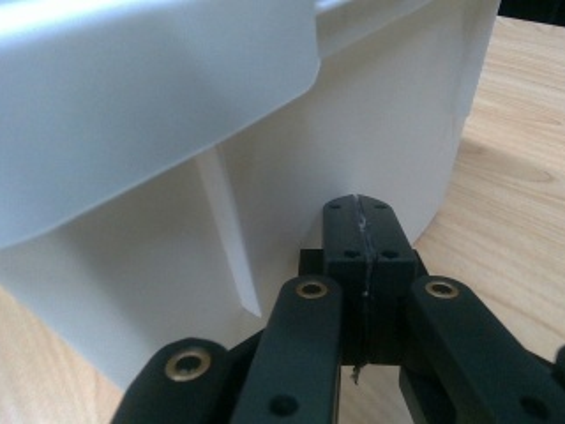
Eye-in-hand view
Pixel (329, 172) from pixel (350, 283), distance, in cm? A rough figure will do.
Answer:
The real-world distance between pixel (329, 172) and pixel (350, 283) is approximately 3 cm.
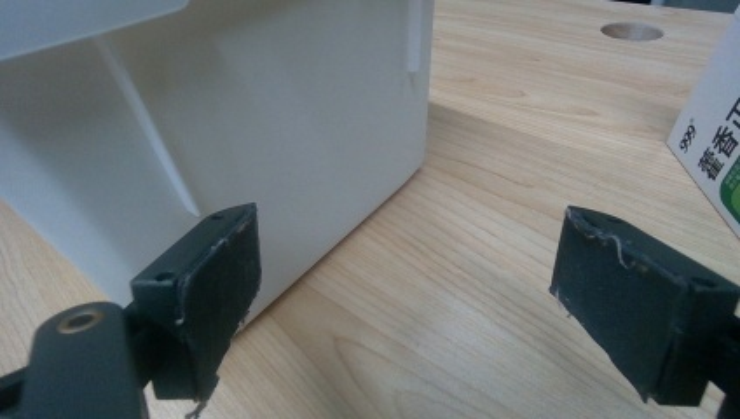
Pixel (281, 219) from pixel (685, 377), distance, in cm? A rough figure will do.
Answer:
The real-world distance between pixel (281, 219) and pixel (685, 377) is approximately 12 cm.
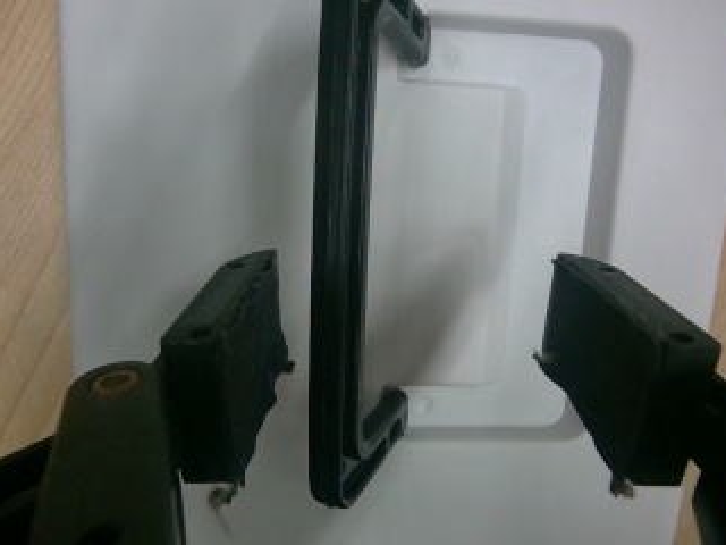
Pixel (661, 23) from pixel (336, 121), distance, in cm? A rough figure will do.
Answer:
The real-world distance between pixel (661, 23) and pixel (336, 121) is approximately 12 cm.
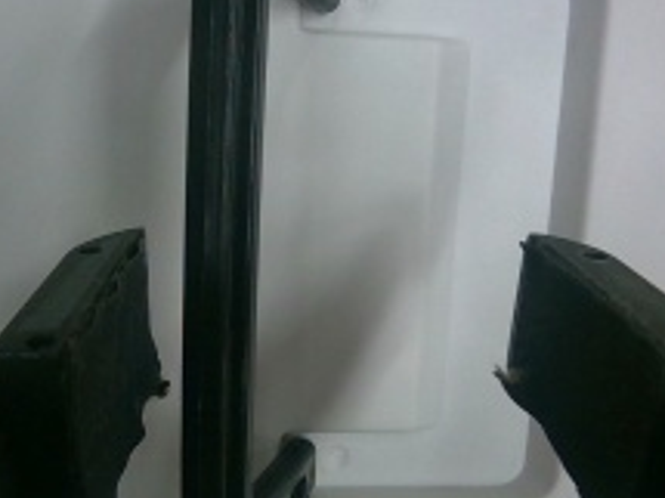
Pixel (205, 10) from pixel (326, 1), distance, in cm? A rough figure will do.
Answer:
The real-world distance between pixel (205, 10) and pixel (326, 1) is approximately 6 cm.
